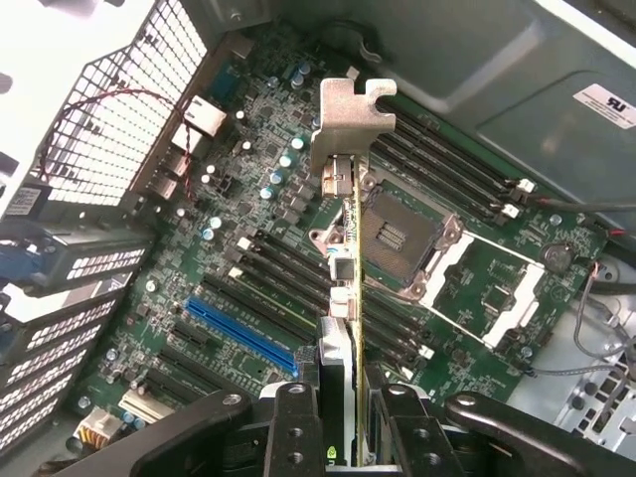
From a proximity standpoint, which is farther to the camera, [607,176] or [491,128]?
[491,128]

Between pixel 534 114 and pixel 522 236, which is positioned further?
pixel 522 236

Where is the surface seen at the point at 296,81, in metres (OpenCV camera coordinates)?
(-0.014, -0.113, 0.272)

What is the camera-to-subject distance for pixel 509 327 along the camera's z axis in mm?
237

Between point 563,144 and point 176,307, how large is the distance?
0.900 feet

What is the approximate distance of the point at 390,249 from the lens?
0.284 m

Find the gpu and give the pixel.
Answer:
[345,261]

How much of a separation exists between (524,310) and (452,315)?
0.062 meters

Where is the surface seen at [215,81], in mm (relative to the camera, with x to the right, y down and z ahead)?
(-70, -111, 267)

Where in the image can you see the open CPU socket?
[397,234]

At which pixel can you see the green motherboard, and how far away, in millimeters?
[248,238], 275 millimeters

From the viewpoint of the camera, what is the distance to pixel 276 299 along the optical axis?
0.282 meters

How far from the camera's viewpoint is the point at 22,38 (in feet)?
0.932

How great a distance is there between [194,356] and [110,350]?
61 mm

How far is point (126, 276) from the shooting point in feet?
0.871

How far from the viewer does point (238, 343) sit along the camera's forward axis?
28.6cm

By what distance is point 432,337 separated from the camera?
27.1cm

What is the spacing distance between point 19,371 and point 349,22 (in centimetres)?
26.6

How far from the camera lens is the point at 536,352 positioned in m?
0.292

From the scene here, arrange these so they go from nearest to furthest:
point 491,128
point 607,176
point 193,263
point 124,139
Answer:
point 124,139 < point 607,176 < point 491,128 < point 193,263
